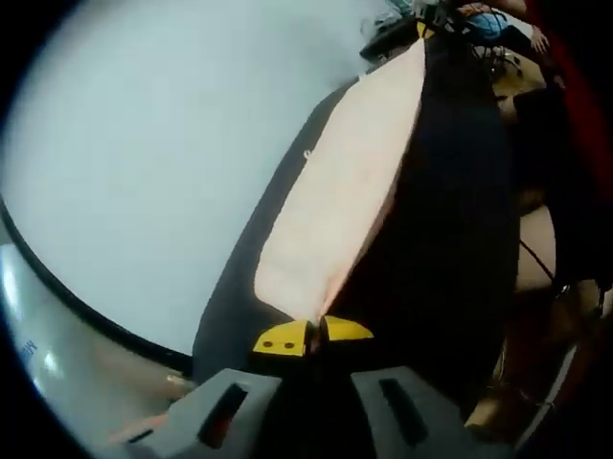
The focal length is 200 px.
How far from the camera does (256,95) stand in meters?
0.656

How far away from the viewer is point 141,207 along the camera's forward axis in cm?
48.1

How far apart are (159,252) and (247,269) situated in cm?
34.7

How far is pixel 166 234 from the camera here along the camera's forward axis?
0.537 metres

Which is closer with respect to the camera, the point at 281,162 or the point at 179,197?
the point at 179,197

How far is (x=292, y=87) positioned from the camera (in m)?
0.738

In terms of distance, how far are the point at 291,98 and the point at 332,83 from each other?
30.1cm

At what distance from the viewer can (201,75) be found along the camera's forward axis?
52.0cm

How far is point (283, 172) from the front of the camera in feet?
2.047

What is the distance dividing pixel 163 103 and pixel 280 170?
0.522m

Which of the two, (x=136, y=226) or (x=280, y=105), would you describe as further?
(x=280, y=105)

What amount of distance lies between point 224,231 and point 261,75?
0.665 metres

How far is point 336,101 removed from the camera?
0.595m

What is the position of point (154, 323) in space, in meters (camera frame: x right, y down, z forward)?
(-0.552, 0.332, 0.503)

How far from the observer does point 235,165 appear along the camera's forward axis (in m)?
0.650

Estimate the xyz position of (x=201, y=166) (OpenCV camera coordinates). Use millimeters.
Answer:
(-364, -212, 587)

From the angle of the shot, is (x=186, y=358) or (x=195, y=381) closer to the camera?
(x=195, y=381)

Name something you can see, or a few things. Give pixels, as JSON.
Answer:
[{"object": "pale peach cloth towel", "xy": [340, 200]}]
